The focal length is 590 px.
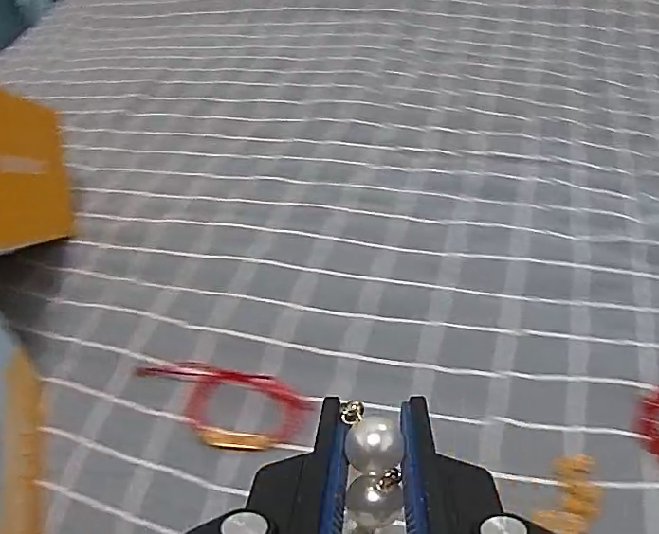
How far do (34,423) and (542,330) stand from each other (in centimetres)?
35.7

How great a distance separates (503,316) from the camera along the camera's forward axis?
39.6 centimetres

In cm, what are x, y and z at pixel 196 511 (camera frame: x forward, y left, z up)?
(31.1, 7.9, -14.0)

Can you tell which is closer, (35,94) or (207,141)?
(207,141)

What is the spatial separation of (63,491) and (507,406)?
0.28 m

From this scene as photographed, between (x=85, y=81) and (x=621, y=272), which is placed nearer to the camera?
(x=621, y=272)

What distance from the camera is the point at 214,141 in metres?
0.61

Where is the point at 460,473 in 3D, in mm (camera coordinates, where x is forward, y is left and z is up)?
(94, -22, -35)

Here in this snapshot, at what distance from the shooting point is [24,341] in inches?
16.49

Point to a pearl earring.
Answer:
(373,443)

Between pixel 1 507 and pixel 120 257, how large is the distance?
25.4 centimetres

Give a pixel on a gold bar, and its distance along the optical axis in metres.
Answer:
[236, 440], 0.342 metres

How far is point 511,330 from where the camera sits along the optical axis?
0.39m

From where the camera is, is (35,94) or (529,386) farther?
(35,94)

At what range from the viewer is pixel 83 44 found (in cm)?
88.0

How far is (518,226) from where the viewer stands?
0.46m

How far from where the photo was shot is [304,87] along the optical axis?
2.221 feet

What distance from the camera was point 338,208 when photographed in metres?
0.50

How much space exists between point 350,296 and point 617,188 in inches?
10.83
